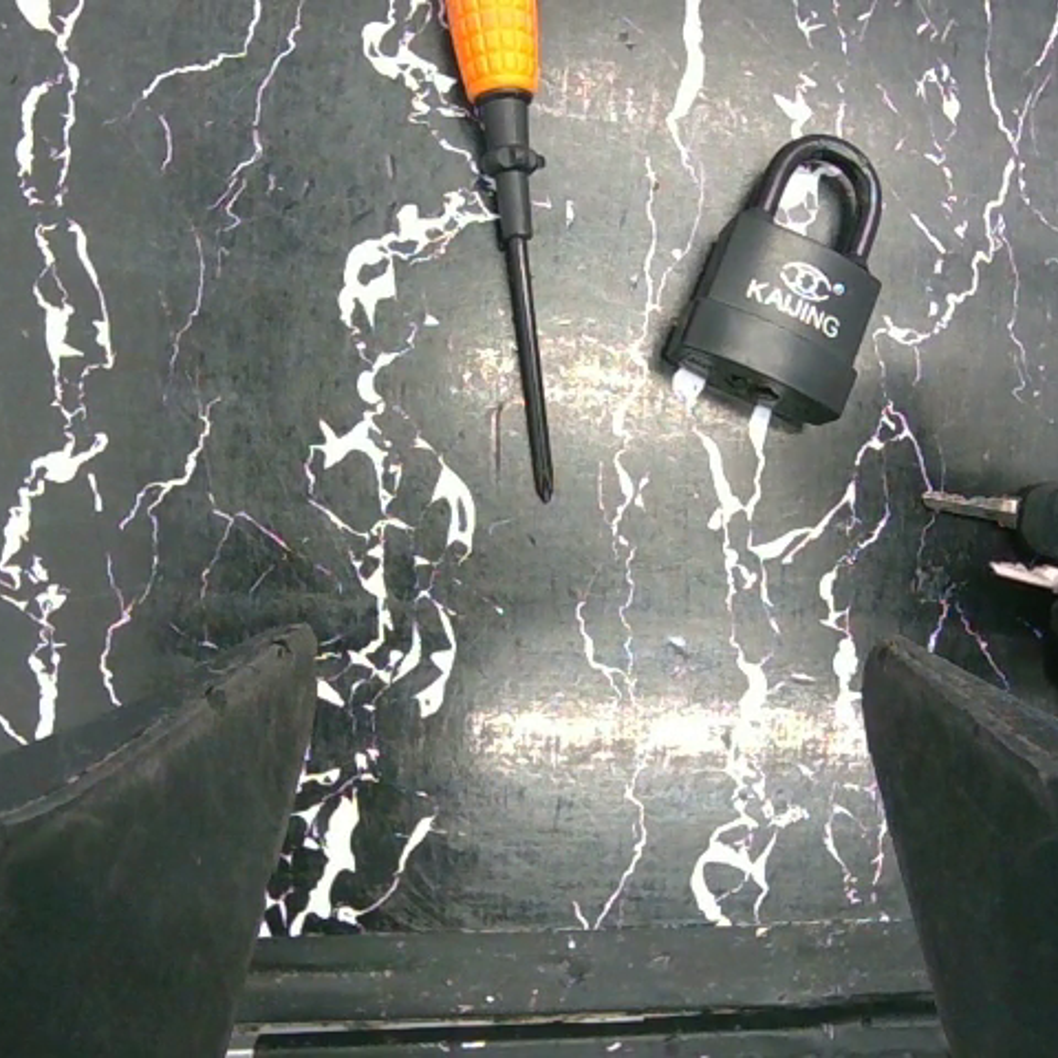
<question>Which vertical edge of the picture, left or right, is furthest from the black shackle?</question>
<answer>left</answer>
<question>Which side of the key at column 1041, row 512 needs a block so the padlock can't slide sideways into it, right or left, from the camera's view?</question>
<answer>left</answer>
<question>Using pixel coordinates with the origin at the top-left corner, does the black shackle have a larger x value than the key at column 1041, row 512?</question>
<answer>no</answer>
<question>If a level laser beam moves upward across the image from its bottom, which of the black shackle or the padlock does it cross first?</question>
<answer>the padlock</answer>
<question>Would cropping away the right half of the photo leave the padlock in it?</question>
<answer>no</answer>
<question>If objects were handed over in order from the top of the image to the bottom, which of the key at column 1041, row 512 or the padlock would be handed over last?</question>
<answer>the key</answer>
